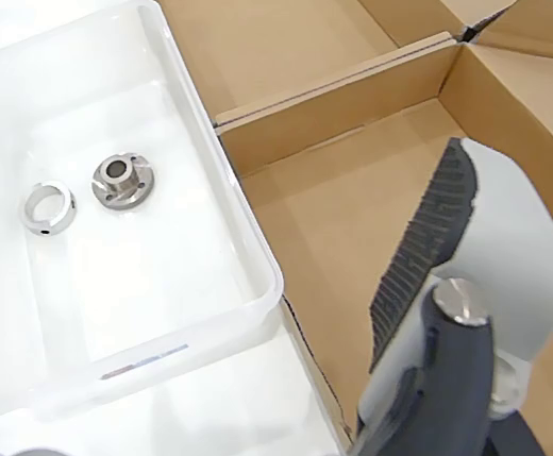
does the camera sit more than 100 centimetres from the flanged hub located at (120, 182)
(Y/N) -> N
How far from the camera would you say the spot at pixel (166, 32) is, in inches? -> 15.7 inches
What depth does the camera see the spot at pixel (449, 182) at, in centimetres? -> 10.1 centimetres
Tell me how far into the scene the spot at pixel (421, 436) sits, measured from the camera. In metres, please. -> 0.071 metres
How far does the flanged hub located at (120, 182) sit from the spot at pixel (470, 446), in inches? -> 15.3 inches
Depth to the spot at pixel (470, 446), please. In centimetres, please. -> 7.1 centimetres
